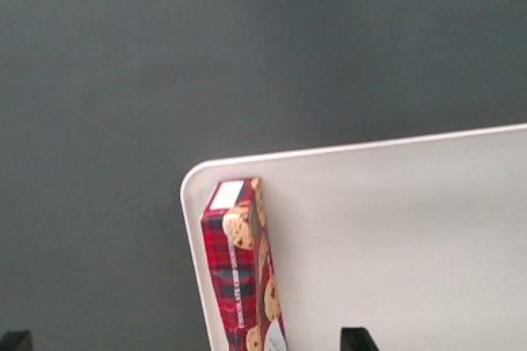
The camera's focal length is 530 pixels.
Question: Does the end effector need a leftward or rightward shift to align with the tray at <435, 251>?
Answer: right

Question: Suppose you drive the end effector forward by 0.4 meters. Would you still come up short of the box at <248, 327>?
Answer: no

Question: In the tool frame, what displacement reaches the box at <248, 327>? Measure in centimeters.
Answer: right 3.6 centimeters, down 13.3 centimeters and forward 26.4 centimeters

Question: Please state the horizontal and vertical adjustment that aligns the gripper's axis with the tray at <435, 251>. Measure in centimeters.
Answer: right 21.5 centimeters and down 8.5 centimeters

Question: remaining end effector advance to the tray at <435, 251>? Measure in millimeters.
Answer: approximately 320 millimeters

